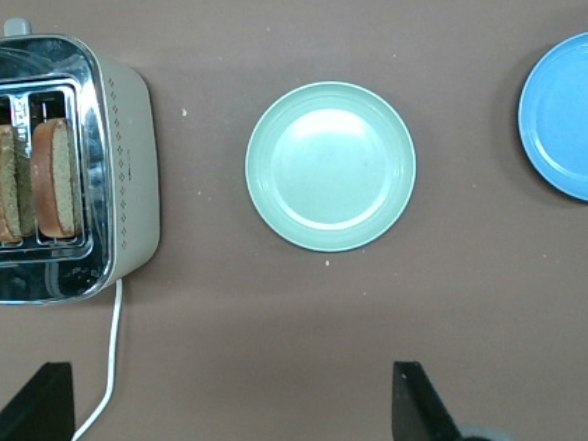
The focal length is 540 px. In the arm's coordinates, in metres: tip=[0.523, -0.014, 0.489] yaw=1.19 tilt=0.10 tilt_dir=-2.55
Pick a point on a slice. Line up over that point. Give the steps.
Slice: pixel (51, 140)
Going straight down, the gripper lands at: (295, 207)
Offset right in the image ≈ -0.198 m
Offset up in the image ≈ 0.080 m
Image right, in the arm's axes = (cos(yaw), sin(yaw)) = (cos(1.19), sin(1.19)) = (0.372, 0.928)
Image up, in the arm's axes = (-sin(yaw), cos(yaw)) = (-0.928, 0.372)
Move = offset right × image right + offset up × image up = -0.198 × (0.372, 0.928) + 0.080 × (-0.928, 0.372) = (-0.148, -0.154) m
New position = tip + move = (0.523, -0.014) + (-0.148, -0.154) = (0.375, -0.168) m
Distance to move = √((-0.148)² + (-0.154)²) = 0.214 m
Lined up already (within 0.02 m)? 0.214 ≥ 0.02, so no
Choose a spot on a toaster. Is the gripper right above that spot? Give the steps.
Toaster: pixel (23, 79)
Going straight down, the gripper lands at: (295, 207)
Offset right in the image ≈ -0.239 m
Offset up in the image ≈ 0.137 m
Image right, in the arm's axes = (cos(yaw), sin(yaw)) = (cos(1.19), sin(1.19)) = (0.372, 0.928)
Image up, in the arm's axes = (-sin(yaw), cos(yaw)) = (-0.928, 0.372)
Move = offset right × image right + offset up × image up = -0.239 × (0.372, 0.928) + 0.137 × (-0.928, 0.372) = (-0.216, -0.171) m
New position = tip + move = (0.523, -0.014) + (-0.216, -0.171) = (0.307, -0.185) m
Distance to move = √((-0.216)² + (-0.171)²) = 0.275 m
Lined up (within 0.02 m)? 0.275 ≥ 0.02, so no
